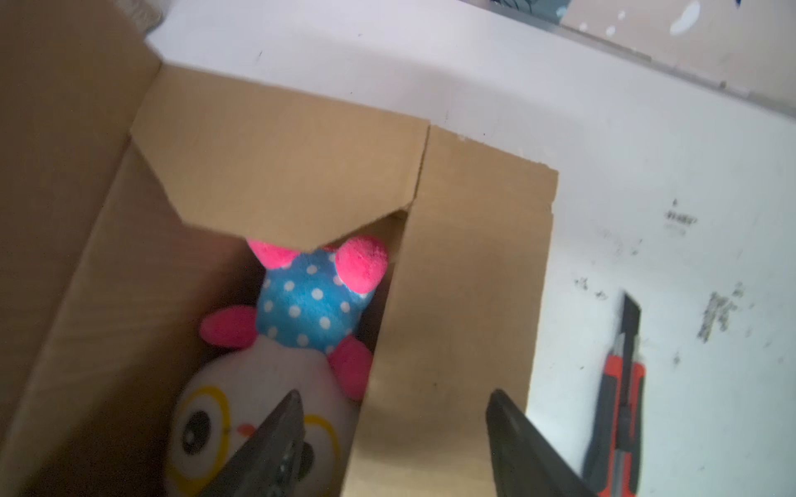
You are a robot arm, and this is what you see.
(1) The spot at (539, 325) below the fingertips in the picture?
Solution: no
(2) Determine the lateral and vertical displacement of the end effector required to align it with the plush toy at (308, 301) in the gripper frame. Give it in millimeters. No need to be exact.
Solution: left 59 and down 33
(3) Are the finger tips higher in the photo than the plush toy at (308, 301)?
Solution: no
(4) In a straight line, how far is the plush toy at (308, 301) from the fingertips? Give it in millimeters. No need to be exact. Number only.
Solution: 117
